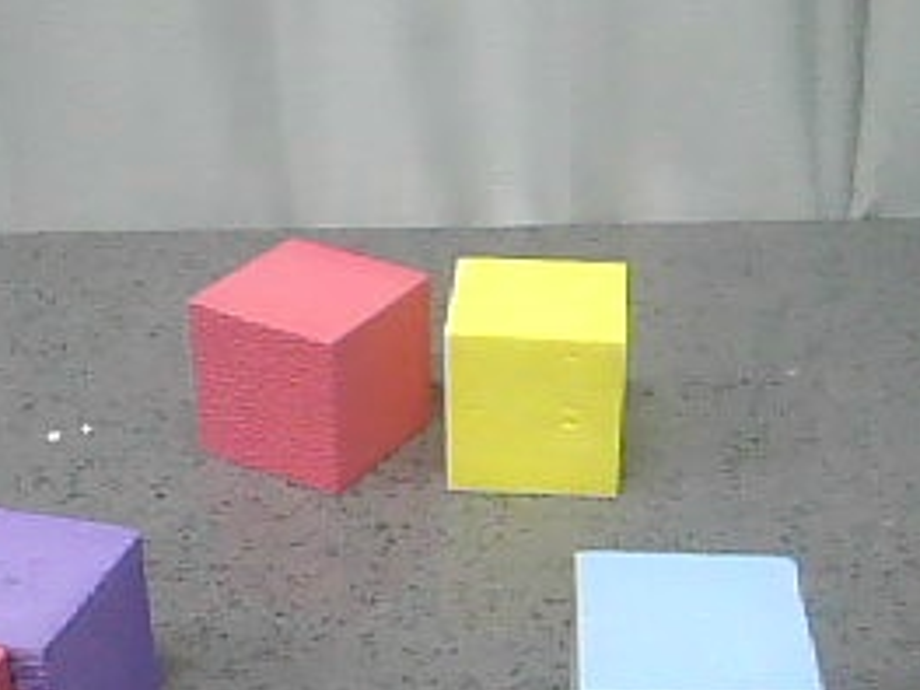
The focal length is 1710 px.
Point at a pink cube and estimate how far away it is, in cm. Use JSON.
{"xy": [309, 345], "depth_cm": 56.2}
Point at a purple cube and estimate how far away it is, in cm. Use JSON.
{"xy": [50, 590], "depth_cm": 44.2}
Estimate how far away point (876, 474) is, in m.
0.608
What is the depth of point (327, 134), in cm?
76.2
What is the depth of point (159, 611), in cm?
53.2
